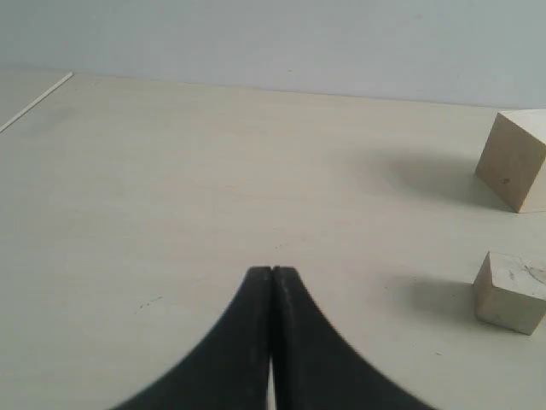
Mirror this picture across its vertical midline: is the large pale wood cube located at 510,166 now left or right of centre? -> Left
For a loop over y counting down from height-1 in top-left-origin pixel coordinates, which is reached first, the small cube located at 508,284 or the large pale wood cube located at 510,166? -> The small cube
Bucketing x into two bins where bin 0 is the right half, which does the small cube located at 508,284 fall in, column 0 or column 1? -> Column 0
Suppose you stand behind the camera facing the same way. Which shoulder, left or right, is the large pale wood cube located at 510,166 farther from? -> Left
